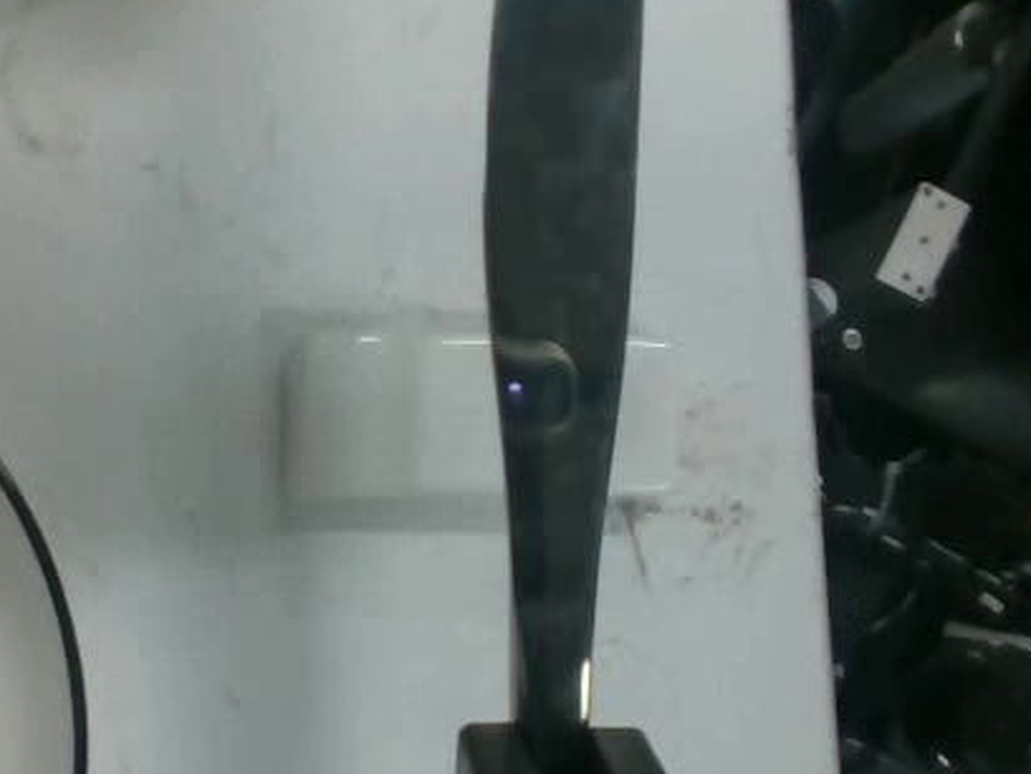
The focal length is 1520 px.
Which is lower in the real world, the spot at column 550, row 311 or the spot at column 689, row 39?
The one that's lower is the spot at column 689, row 39.

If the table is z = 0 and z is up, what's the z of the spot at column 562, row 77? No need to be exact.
Relative to the table, the height of the spot at column 562, row 77 is 5 inches.

